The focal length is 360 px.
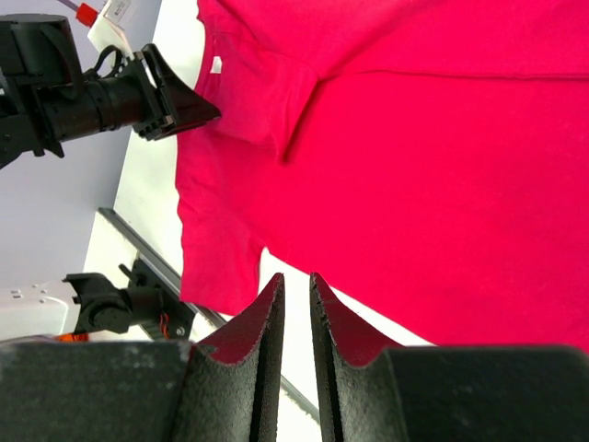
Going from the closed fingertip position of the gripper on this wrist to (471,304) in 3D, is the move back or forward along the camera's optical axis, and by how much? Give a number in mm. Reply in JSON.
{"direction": "forward", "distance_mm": 177}

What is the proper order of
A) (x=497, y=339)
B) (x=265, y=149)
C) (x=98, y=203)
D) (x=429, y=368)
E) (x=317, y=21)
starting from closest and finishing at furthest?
(x=429, y=368), (x=497, y=339), (x=317, y=21), (x=265, y=149), (x=98, y=203)

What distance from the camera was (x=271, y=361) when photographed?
0.078m

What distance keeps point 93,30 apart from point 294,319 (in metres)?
0.415

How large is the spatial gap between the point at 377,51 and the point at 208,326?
431 mm

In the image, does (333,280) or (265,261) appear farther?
(265,261)

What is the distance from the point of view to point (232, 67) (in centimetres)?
52.0

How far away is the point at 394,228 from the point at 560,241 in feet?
0.462

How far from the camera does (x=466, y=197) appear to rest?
328 mm

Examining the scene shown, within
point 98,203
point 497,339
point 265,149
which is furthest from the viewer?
point 98,203

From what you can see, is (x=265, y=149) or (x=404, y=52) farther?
(x=265, y=149)

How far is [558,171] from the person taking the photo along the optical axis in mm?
285

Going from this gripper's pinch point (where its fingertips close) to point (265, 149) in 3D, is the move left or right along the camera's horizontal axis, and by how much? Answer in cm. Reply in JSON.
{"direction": "left", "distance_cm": 4.7}

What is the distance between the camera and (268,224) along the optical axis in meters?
0.476

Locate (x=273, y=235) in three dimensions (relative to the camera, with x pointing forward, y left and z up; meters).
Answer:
(0.469, 0.036, -0.011)

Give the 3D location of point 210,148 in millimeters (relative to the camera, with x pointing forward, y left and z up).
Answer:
(555, 141, 120)

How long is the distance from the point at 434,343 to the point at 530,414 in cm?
35.0

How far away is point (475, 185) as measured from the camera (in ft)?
1.062

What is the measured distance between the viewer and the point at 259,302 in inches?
4.22

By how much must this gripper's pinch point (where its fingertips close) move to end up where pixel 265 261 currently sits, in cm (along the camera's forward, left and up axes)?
(33.3, 4.7, -2.9)

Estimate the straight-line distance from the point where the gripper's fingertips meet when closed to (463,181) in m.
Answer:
0.242

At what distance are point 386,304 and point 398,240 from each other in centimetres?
6.7

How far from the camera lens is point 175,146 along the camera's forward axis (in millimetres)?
615

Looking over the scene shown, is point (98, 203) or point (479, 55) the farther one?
point (98, 203)

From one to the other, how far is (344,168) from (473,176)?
0.445ft

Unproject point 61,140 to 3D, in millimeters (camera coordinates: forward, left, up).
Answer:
(380, 256, 92)

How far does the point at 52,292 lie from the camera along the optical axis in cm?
48.4
